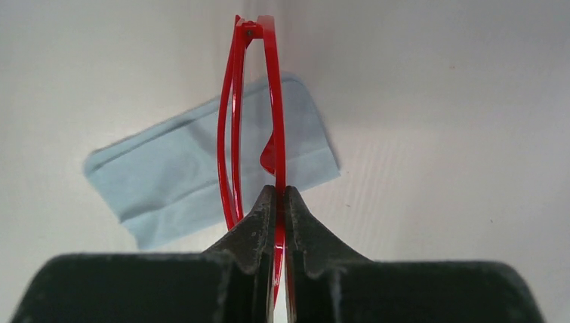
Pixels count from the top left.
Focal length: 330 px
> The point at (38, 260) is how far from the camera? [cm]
22
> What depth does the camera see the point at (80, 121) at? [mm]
172
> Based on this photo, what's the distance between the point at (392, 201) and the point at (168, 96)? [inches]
6
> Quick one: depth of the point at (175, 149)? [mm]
179
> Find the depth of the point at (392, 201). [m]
0.20
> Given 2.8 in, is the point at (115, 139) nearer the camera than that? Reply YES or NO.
NO
